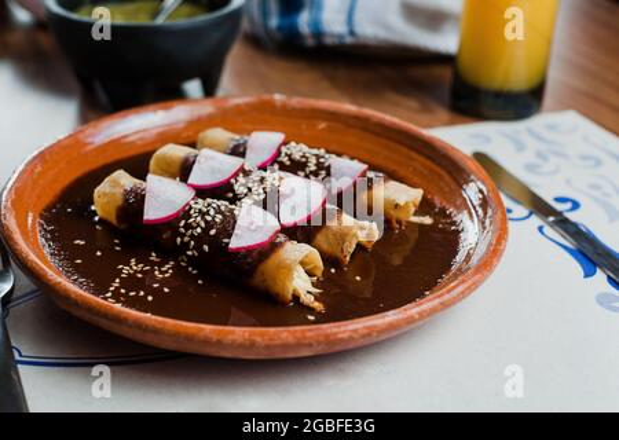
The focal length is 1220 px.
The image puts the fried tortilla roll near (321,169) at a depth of 63.2 cm.
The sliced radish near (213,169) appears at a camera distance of 61.4 cm.
